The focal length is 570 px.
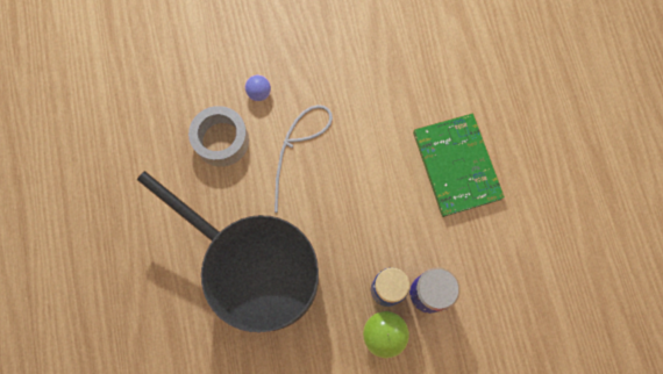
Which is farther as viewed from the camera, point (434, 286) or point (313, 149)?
point (313, 149)

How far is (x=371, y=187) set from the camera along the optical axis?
1.12 m

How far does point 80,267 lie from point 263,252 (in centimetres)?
34.6

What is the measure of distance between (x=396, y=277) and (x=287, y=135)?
1.214 ft

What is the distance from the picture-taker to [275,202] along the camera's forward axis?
1108mm

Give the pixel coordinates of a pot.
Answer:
(251, 267)

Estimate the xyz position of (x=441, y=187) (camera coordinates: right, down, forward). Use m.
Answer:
(0.214, 0.001, 1.098)

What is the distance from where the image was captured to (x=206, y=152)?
1090 millimetres

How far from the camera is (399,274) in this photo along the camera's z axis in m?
0.97

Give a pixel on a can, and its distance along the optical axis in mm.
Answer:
[435,290], 958 mm

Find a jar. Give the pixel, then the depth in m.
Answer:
(390,287), 0.961 m

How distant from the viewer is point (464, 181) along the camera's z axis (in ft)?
3.61

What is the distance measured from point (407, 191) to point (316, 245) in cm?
20.9

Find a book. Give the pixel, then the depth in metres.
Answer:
[457,165], 1.110 metres

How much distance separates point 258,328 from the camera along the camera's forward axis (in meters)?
1.05

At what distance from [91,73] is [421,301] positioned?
809 mm

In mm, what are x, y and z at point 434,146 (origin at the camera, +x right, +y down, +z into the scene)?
(204, -79, 1120)

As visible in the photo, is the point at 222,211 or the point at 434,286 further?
the point at 222,211

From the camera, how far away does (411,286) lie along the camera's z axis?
105.6 cm

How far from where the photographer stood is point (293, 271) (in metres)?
1.07
